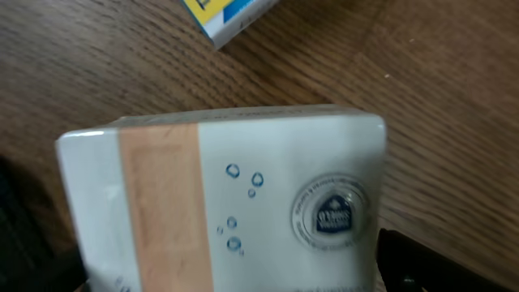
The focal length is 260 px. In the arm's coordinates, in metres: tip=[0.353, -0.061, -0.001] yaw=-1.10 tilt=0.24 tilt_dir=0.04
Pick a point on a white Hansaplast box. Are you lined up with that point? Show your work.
White Hansaplast box: pixel (224, 195)
Where the gripper would land: (256, 241)
Error right in the image ≈ -0.010 m
Error up in the image ≈ 0.027 m
Image right, in the arm's axes = (cos(yaw), sin(yaw)) = (cos(-1.10), sin(-1.10)) = (0.454, -0.891)
Image up, in the arm's axes = (-sin(yaw), cos(yaw)) = (0.891, 0.454)
Move = error right × image right + error up × image up = -0.010 × (0.454, -0.891) + 0.027 × (0.891, 0.454) = (0.020, 0.021) m
Goal = tip + move = (0.353, -0.061) + (0.020, 0.021) = (0.373, -0.040) m
Distance to move = √(0.020² + 0.021²) = 0.029 m
Lined up (within 0.02 m)? 0.029 ≥ 0.02, so no
